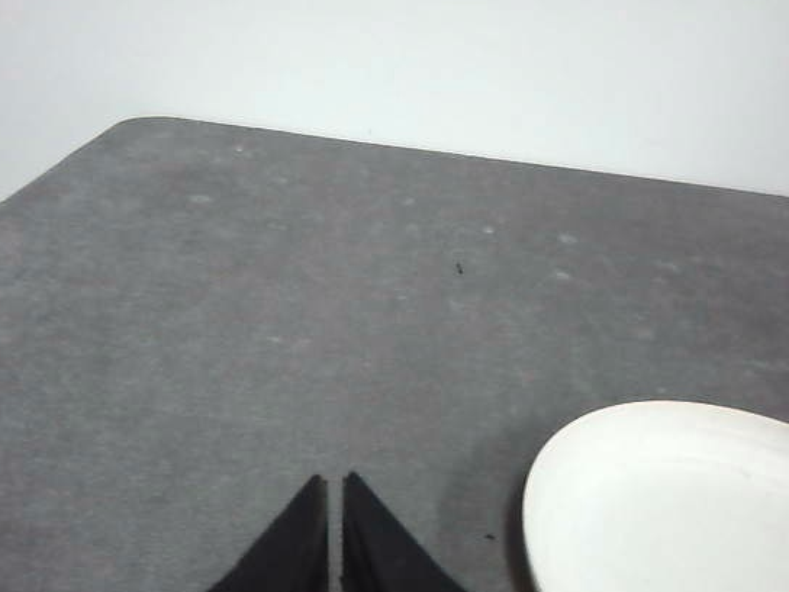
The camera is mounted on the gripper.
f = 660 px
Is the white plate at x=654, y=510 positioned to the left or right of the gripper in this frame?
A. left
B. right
B
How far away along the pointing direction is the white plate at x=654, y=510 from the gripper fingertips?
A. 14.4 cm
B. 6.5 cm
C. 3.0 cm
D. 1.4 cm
A
